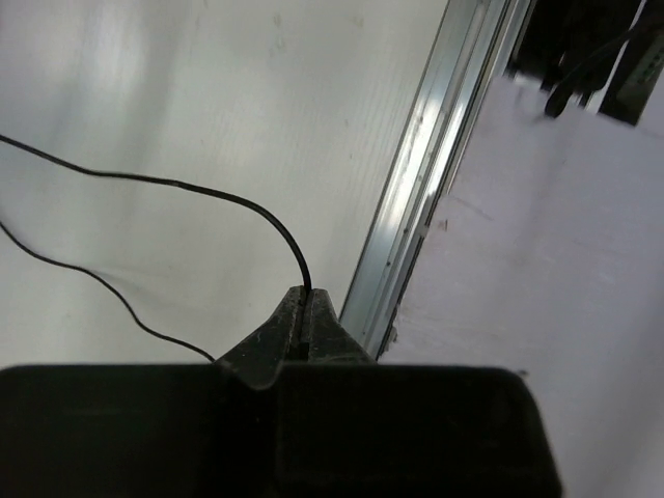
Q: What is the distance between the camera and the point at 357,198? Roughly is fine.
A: Somewhere near 30 cm.
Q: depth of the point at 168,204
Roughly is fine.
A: Close to 30 cm.
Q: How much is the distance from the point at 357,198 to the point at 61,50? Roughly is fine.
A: Close to 22 cm.
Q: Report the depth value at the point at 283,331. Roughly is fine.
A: Its depth is about 10 cm.
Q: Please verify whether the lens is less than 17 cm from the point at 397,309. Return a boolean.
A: false
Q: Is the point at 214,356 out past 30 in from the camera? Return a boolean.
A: false
